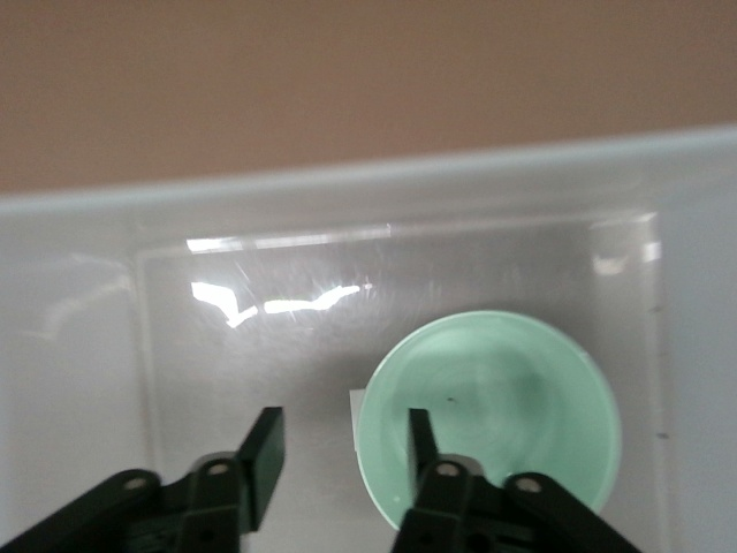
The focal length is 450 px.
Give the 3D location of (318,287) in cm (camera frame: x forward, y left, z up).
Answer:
(25.4, 3.1, -0.3)

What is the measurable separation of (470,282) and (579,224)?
6.8 cm

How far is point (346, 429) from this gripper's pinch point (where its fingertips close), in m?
0.095

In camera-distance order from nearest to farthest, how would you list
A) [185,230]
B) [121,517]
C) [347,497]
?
[121,517]
[185,230]
[347,497]

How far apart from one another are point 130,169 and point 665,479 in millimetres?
351

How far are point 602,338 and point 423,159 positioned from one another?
0.141 metres

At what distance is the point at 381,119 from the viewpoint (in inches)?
9.83

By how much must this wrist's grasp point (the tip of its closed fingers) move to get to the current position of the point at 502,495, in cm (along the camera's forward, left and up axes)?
(-5.5, -4.2, 0.9)

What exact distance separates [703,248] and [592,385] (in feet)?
0.319

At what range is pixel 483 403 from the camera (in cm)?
24.9

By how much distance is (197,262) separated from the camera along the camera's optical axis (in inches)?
10.13

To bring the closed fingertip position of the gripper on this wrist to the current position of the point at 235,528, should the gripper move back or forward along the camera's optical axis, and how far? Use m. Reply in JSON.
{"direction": "back", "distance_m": 0.077}

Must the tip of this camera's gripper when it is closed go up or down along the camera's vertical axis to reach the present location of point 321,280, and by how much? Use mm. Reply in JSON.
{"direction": "up", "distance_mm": 63}

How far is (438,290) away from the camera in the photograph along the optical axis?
0.822ft

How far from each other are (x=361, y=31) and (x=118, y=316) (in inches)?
8.44

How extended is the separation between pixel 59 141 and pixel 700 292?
37.2 centimetres

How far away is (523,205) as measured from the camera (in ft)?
0.778

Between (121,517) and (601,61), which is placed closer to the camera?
(121,517)

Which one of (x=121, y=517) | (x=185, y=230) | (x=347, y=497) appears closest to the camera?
(x=121, y=517)

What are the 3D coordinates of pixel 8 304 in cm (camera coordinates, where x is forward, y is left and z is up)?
(26.2, 21.6, -1.4)

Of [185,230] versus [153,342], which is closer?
[185,230]

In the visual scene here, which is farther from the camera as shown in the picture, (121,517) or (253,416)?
(253,416)

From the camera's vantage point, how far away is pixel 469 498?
0.350 ft

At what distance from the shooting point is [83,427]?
261 mm

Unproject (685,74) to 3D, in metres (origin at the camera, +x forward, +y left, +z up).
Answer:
(0.240, -0.170, 0.113)

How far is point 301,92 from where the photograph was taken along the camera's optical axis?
0.827 ft

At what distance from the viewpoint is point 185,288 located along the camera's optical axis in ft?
0.846
